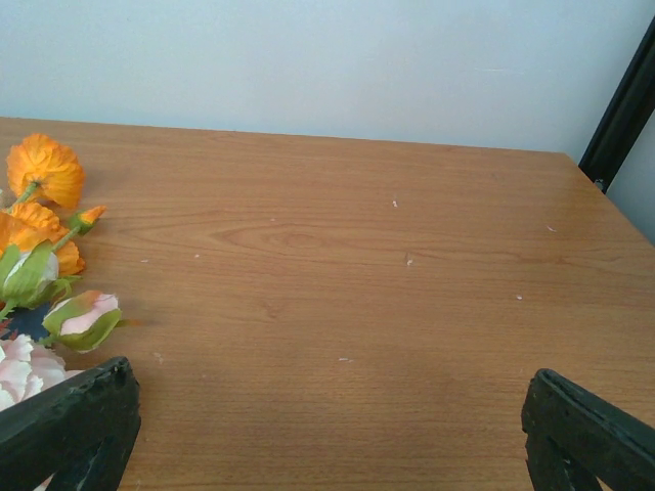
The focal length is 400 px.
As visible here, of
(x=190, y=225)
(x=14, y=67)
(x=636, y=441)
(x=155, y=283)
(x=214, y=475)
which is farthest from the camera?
(x=14, y=67)

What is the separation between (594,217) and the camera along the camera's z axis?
35.3 centimetres

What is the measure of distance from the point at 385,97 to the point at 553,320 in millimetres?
285

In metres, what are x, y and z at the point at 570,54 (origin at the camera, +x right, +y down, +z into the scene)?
(0.245, -0.190, 0.399)

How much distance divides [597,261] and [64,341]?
0.357 metres

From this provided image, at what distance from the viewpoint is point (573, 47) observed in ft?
1.295

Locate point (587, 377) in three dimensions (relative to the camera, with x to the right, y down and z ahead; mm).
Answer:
(147, 76, 223)

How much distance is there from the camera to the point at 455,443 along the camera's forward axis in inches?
7.48

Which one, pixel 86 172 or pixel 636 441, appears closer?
pixel 636 441

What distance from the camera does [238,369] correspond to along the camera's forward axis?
21.5 centimetres

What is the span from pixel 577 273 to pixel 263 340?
232 millimetres

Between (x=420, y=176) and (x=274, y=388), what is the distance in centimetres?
26.0

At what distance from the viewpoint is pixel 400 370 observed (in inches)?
8.66

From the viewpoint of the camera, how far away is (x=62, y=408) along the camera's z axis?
0.217 feet

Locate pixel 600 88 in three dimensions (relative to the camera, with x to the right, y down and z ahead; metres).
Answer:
(0.288, -0.164, 0.418)

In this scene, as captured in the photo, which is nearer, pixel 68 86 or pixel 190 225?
pixel 190 225

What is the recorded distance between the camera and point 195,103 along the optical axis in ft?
1.464

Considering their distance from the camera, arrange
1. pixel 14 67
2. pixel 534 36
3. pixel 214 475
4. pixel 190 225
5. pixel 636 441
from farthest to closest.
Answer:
pixel 14 67 > pixel 534 36 > pixel 190 225 > pixel 214 475 > pixel 636 441

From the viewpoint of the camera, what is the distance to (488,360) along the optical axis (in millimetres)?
228

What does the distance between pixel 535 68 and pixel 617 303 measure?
26.1cm

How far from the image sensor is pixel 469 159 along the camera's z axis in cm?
42.7

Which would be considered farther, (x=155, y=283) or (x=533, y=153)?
(x=533, y=153)

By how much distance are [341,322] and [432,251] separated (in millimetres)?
101
